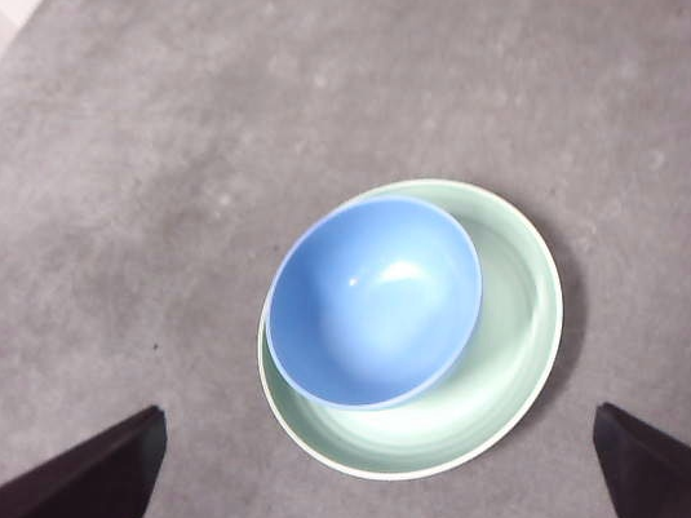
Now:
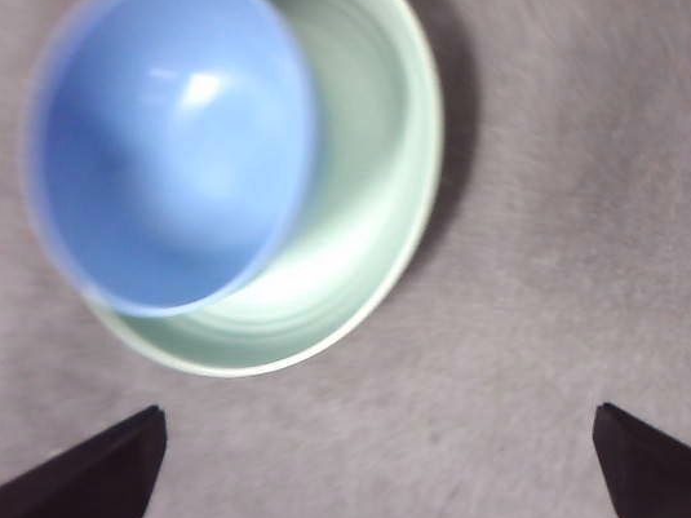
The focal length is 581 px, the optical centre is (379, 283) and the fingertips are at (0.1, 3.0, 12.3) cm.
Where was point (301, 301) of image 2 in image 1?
[430, 436]
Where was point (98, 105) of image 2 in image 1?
[318, 272]
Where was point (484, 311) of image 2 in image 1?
[582, 466]
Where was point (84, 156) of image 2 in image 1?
[301, 303]
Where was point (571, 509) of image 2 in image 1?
out of view
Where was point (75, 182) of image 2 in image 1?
[292, 316]
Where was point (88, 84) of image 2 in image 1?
[321, 256]
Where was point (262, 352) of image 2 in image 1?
[396, 467]
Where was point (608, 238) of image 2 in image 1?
[682, 422]
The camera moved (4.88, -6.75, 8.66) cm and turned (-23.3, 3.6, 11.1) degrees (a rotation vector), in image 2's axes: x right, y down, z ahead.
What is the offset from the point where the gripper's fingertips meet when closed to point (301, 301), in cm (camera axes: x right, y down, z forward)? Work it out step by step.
Match in image 1: (430, 436)
Lens distortion: small
Without the rotation = (430, 436) rotated by (23.3, -3.6, -11.1) degrees = (397, 188)
Parallax in y = 188 - 301 = -113 px
Pixels from centre = 188 - 283 = -95 px
Depth = (focal length × move down - pixels from centre × move ahead) / parallax = (581 × (-6.75) - (-95) × 8.66) / (-113) = (-3921.75 - (-822.7)) / (-113) = -3099.05 / (-113) = 27.4 cm
Right of the camera = (x - centre x) × depth / focal length = (301 - 379) × 27.4 / 581 = -3.7 cm
Down from the camera = (y - centre y) × depth / focal length = (301 - 283) × 27.4 / 581 = 0.8 cm
Offset = (right, down, depth) - fingertips = (-3.7, 0.8, 27.4) - (0.1, 3.0, 12.3) = (-3.8, -2.2, 15.1) cm
Between the fingers? no
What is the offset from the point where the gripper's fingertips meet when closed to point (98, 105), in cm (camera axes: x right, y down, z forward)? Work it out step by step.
Match in image 1: (318, 272)
Lens distortion: small
Without the rotation = (318, 272) rotated by (23.3, -3.6, -11.1) degrees = (247, 38)
Parallax in x = 247 - 98 = 149 px
Pixels from centre = 247 - 379 = -132 px
Depth = (focal length × move right - pixels from centre × move ahead) / parallax = (581 × 4.88 - (-132) × 8.66) / 149 = (2835.28 - (-1143.12)) / 149 = 3978.4 / 149 = 26.7 cm
Right of the camera = (x - centre x) × depth / focal length = (98 - 379) × 26.7 / 581 = -12.9 cm
Down from the camera = (y - centre y) × depth / focal length = (105 - 283) × 26.7 / 581 = -8.2 cm
Offset = (right, down, depth) - fingertips = (-12.9, -8.2, 26.7) - (0.1, 3.0, 12.3) = (-13.0, -11.2, 14.4) cm
Between the fingers? no
